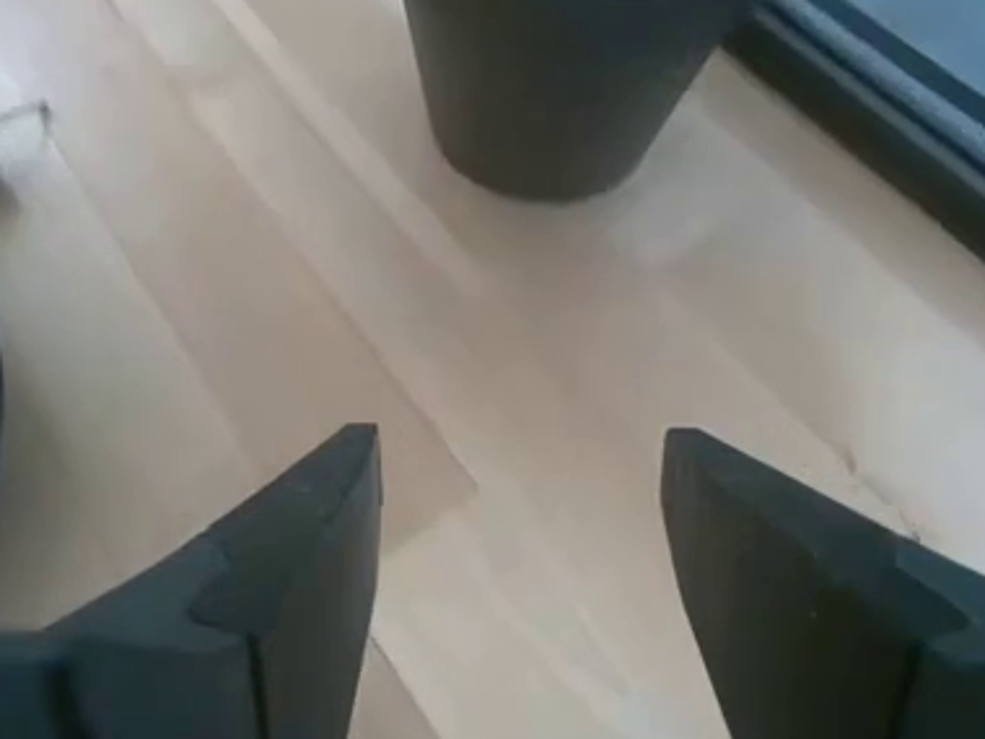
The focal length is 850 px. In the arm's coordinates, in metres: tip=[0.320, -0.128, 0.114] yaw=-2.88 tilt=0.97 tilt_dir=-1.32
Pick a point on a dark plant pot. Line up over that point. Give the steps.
Dark plant pot: pixel (574, 14)
Spot straight below the gripper: (474, 710)
Offset right in the picture ≈ 0.022 m
Offset up in the picture ≈ 0.143 m
Picture right, in the arm's axes = (cos(yaw), sin(yaw)) = (cos(-2.88), sin(-2.88)) = (-0.966, -0.259)
Picture up, in the arm's axes = (-sin(yaw), cos(yaw)) = (0.259, -0.966)
Move = offset right × picture right + offset up × picture up = 0.022 × (-0.966, -0.259) + 0.143 × (0.259, -0.966) = (0.016, -0.144) m
Goal = tip + move = (0.320, -0.128) + (0.016, -0.144) = (0.336, -0.272) m
Length of the move = √(0.016² + (-0.144)²) = 0.145 m
Lined up before the move (within 0.02 m)? 0.145 ≥ 0.02, so no
